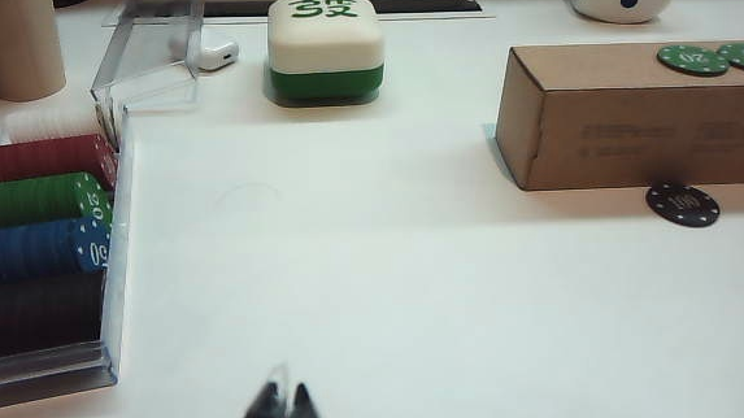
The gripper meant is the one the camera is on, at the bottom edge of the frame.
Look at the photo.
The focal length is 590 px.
Question: How far is it from the fingertips to the box at <594, 114>?
Options: 16.0 centimetres | 28.8 centimetres | 8.9 centimetres | 51.7 centimetres
Answer: 28.8 centimetres

Question: the chip at <686, 205> less than 20 centimetres from the end effector fingertips
Options: No | Yes
Answer: No

